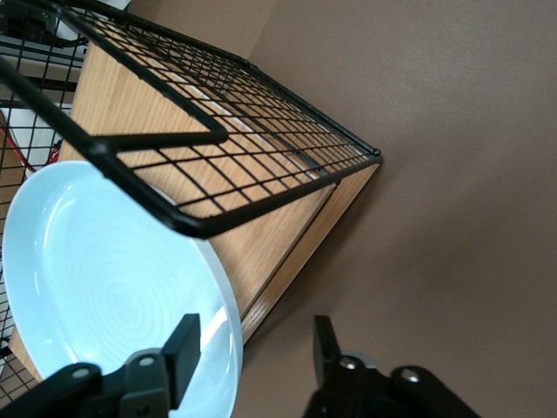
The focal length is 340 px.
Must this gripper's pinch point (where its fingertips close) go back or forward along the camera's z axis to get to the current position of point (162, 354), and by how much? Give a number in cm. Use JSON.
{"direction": "back", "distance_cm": 4.2}

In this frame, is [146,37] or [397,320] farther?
[397,320]

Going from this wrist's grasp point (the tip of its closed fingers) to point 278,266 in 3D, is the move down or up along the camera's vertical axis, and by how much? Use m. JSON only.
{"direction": "up", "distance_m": 0.032}

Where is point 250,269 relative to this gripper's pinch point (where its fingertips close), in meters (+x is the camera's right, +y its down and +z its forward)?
(-0.005, -0.030, 0.008)

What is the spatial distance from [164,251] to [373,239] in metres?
0.192

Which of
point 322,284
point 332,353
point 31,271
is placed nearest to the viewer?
point 332,353

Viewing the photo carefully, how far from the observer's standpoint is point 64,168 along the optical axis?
0.609ft

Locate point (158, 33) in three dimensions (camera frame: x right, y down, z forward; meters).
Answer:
(-0.078, -0.113, 0.214)

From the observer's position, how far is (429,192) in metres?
0.277

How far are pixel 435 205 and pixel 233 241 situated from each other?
186 mm

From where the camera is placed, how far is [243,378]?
0.406 metres

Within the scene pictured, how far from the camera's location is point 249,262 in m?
0.171

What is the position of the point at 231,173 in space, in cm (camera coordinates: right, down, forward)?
(-2.1, -1.5, 14.0)

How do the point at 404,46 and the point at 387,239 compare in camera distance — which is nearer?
the point at 404,46

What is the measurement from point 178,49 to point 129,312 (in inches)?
6.75

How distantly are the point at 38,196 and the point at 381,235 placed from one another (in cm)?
25.8

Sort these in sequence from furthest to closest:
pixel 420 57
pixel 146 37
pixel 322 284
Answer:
pixel 322 284 → pixel 420 57 → pixel 146 37

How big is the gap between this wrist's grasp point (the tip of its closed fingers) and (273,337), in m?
0.226

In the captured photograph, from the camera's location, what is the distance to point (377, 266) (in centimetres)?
30.9

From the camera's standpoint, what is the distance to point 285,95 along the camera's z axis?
304 millimetres

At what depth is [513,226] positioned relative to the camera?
0.842 feet

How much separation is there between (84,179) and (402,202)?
9.36 inches

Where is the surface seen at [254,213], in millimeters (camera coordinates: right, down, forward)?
(-7, 1, 88)

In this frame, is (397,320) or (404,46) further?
(397,320)

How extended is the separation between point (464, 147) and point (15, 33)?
47.9 cm

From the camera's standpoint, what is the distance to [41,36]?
38.8 cm

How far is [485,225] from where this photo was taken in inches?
10.42
